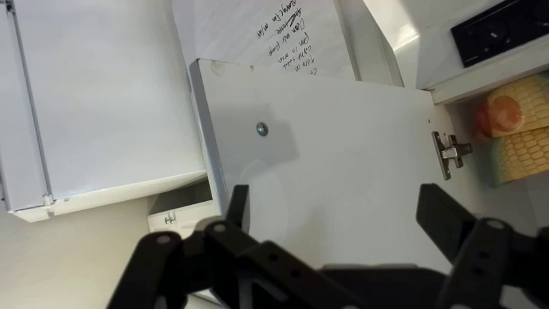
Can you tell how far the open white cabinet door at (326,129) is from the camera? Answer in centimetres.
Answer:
25.1
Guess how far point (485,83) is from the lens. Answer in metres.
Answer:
0.393
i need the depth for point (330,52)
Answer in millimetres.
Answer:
543
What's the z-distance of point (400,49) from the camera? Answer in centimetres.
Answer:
43.9
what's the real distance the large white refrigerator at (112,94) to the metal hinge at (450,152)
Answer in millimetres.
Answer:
978
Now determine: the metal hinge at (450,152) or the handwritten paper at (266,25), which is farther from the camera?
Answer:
handwritten paper
